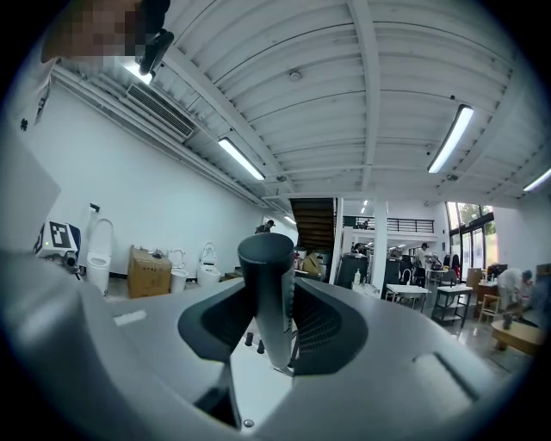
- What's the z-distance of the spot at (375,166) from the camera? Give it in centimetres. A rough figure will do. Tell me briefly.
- Around 170 cm.
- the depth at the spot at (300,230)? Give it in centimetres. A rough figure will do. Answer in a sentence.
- The spot at (300,230) sits about 463 cm away.
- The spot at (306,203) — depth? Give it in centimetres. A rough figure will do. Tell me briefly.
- Looks like 386 cm.
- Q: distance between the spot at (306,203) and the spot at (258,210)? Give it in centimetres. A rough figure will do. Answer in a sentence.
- That's roughly 186 cm.
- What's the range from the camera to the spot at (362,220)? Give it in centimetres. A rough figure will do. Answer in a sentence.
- Its depth is about 768 cm.
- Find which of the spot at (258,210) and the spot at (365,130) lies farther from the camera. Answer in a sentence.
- The more distant is the spot at (258,210).
